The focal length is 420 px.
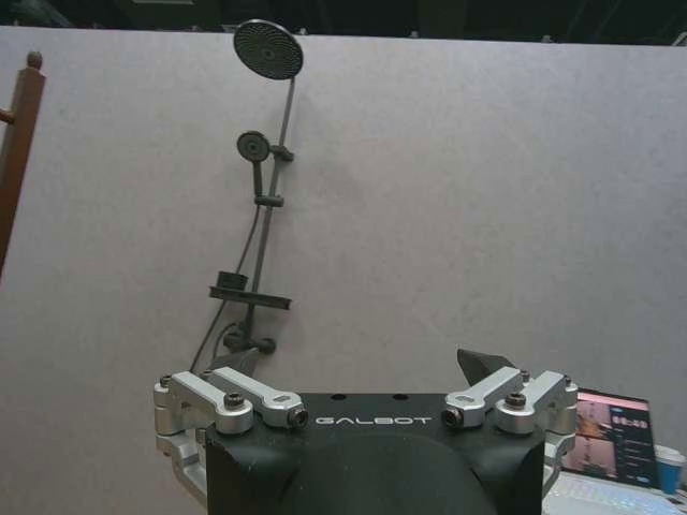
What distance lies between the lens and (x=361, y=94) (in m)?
1.620

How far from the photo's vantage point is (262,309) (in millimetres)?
1566

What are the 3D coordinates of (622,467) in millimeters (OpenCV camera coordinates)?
(749, 550, 1096)

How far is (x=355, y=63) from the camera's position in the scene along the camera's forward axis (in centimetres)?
164.2

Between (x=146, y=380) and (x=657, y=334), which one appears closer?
(x=657, y=334)

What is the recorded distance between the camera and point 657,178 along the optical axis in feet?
4.566

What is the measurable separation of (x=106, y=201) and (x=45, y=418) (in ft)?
2.978

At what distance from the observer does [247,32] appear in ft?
4.094

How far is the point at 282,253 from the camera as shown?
62.34 inches

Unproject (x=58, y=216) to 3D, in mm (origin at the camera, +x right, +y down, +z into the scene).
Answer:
(-1197, -184, 1786)

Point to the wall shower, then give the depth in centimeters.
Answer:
[268, 48], 129.6 centimeters

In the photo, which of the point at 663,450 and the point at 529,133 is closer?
the point at 663,450

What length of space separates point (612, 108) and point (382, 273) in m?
0.982

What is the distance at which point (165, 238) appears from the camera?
5.501 ft

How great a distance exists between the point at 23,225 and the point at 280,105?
1.219 meters

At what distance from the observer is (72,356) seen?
66.02 inches

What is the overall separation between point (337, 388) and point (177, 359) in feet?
2.047

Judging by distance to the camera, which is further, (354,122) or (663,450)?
(354,122)
